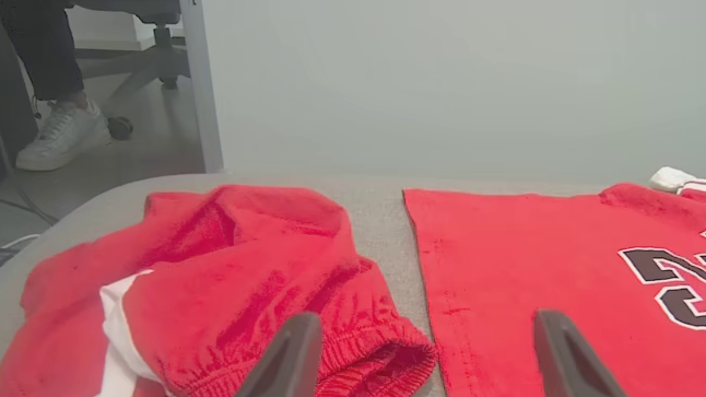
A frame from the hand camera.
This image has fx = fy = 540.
Q1. Estimate the camera's range to the seated person at (55, 2). I need it in m. A rough figure will do.
A1. Roughly 1.53 m

Q2. I need to know: is the shorts at (218, 308) nearer the camera than the surface at (606, 7) is? Yes or no?
A2. Yes

Q3. In terms of distance to the camera, which is greater: the surface at (685, 86) or the surface at (656, 270)?
A3. The surface at (685, 86)

Q4. If I drew a straight line from the seated person at (55, 2) to the shorts at (218, 308), how long would it be, in m? A rough figure will do.
A4. Roughly 1.55 m

